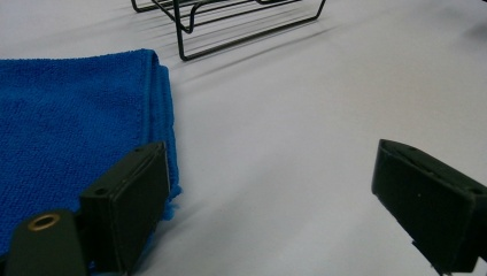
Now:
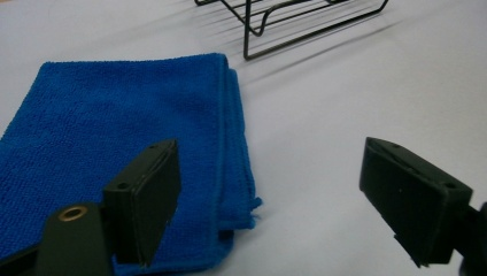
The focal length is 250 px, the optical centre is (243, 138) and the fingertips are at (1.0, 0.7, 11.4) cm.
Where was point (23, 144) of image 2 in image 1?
out of view
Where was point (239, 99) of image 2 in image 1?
[169, 94]
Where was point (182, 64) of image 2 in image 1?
[108, 62]
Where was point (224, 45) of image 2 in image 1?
[162, 47]
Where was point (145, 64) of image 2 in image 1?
[67, 62]
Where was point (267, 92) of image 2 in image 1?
[203, 90]
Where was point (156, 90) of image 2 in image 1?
[79, 87]
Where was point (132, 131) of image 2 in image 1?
[45, 129]
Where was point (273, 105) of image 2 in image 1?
[209, 101]
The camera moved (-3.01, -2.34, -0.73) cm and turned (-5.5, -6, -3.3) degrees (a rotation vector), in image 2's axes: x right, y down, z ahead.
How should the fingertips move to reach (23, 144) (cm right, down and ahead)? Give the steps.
Match in image 1: out of view, so can't triangulate
Depth ≈ 16.4 cm
Right of the camera ≈ -14.6 cm
Down from the camera ≈ 0.4 cm
From the fingertips = (right, down, depth) - fingertips = (-14.6, 0.4, 16.4) - (1.0, 0.7, 11.4) = (-15.6, -0.3, 5.0) cm
Between the fingers? no
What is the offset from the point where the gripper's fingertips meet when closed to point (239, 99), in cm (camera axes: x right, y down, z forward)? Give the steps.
Match in image 1: (169, 94)
Lens distortion: small
With the camera's turn undone = (169, 94) rotated by (5.5, 6, 3.3) degrees = (199, 67)
Parallax in x = 199 - 239 = -40 px
Pixels from centre = 199 - 243 = -44 px
Depth = (focal length * move right - pixels from centre * move ahead) / parallax = (250 * (-3.01) - (-44) * (-0.73)) / (-40) = (-752.5 - 32.12) / (-40) = -784.62 / (-40) = 19.6 cm
Right of the camera = (x - centre x) * depth / focal length = (239 - 243) * 19.6 / 250 = -0.3 cm
Down from the camera = (y - centre y) * depth / focal length = (99 - 138) * 19.6 / 250 = -3.1 cm
From the fingertips = (right, down, depth) - fingertips = (-0.3, -3.1, 19.6) - (1.0, 0.7, 11.4) = (-1.3, -3.8, 8.2) cm
Between the fingers? no
